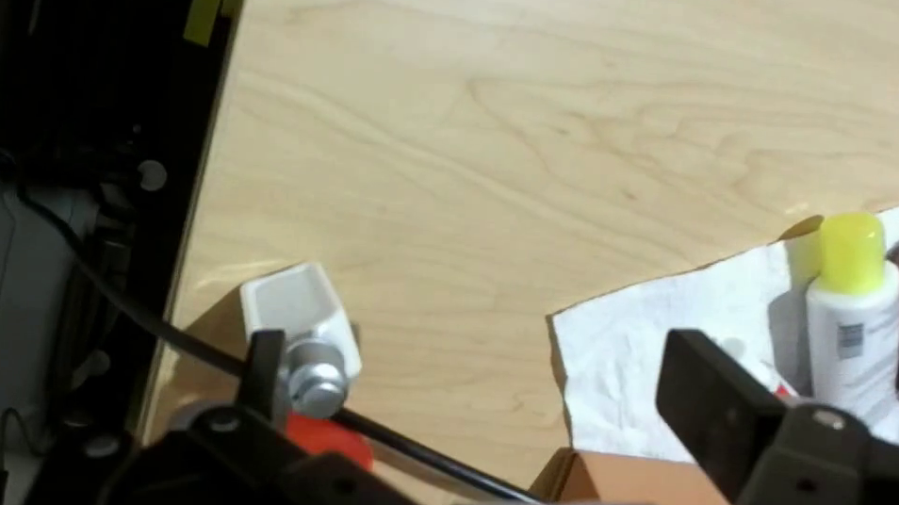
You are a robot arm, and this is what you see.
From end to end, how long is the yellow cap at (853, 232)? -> 3.3 centimeters
